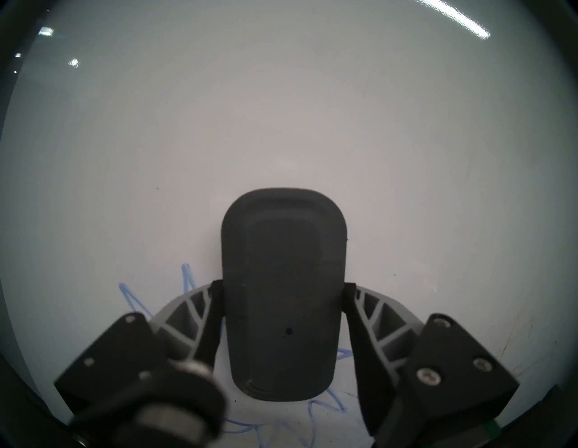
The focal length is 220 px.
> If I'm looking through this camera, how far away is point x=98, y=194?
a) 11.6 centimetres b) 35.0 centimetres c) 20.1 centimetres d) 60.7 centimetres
a)
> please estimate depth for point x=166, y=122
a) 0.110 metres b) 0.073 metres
a)
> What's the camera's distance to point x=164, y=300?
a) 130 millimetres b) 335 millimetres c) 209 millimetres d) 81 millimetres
a)
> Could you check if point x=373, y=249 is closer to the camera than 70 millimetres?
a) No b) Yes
a)
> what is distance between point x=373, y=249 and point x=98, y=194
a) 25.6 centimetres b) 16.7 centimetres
b)
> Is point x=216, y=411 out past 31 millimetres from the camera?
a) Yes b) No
a)
